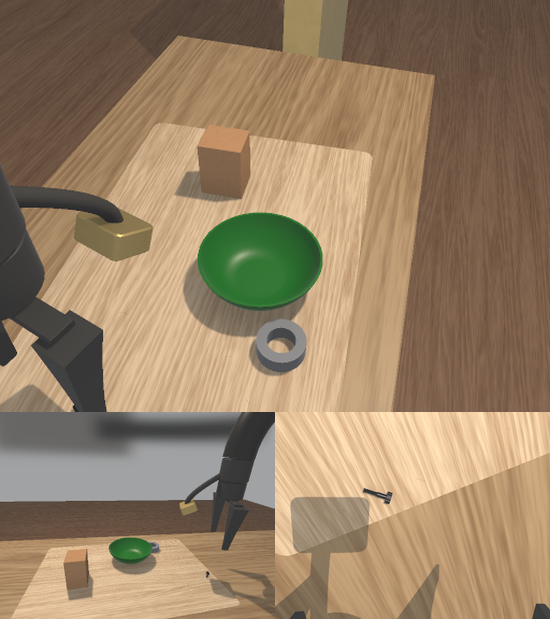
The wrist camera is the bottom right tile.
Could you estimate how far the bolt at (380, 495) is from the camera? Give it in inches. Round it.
It's roughly 8 inches from the lens.
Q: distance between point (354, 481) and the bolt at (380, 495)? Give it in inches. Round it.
Around 1 inch, point to point.
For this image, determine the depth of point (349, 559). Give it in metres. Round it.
It's roughly 0.23 metres from the lens.
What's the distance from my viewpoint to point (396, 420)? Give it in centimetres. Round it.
That's 18 centimetres.
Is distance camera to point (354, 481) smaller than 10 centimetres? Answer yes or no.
no
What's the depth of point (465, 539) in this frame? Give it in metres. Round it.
About 0.23 metres.
